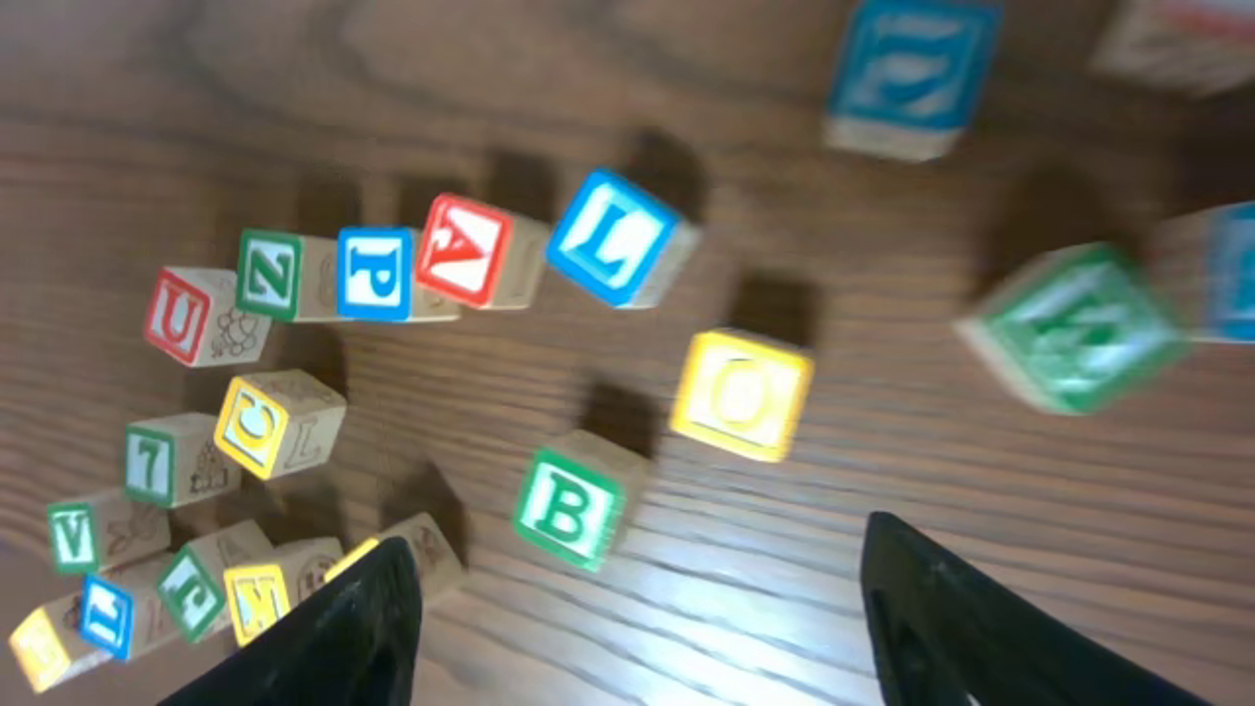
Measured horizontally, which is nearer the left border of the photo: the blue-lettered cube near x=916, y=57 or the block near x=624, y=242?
the block
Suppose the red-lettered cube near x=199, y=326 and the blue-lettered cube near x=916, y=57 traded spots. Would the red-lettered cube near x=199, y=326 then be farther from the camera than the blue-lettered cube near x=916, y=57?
no
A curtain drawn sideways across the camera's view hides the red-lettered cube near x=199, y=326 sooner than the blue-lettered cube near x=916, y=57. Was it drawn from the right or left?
left
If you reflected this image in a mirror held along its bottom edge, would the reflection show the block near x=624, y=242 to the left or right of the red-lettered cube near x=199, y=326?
right
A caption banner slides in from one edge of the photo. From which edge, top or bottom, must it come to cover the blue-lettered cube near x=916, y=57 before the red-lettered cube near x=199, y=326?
top
